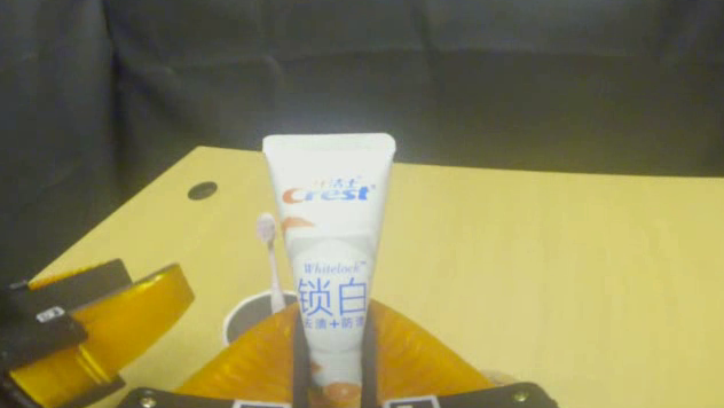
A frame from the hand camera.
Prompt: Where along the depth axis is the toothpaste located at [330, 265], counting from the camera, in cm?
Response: 11.6cm

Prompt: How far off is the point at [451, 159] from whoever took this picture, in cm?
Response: 61.0cm

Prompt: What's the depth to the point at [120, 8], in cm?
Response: 64.2cm

